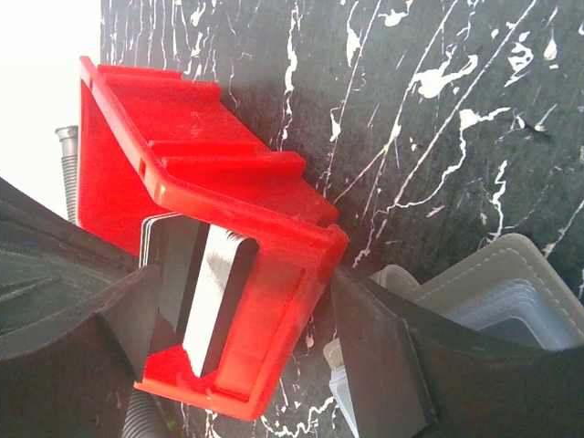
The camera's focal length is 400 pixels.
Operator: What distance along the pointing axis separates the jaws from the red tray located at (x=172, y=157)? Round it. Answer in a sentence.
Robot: The along-axis distance from the fingertips to the red tray located at (x=172, y=157) works out to 3 centimetres.
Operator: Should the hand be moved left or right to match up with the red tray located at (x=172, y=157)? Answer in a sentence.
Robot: In the photo, the red tray located at (x=172, y=157) is found to the left of the gripper.
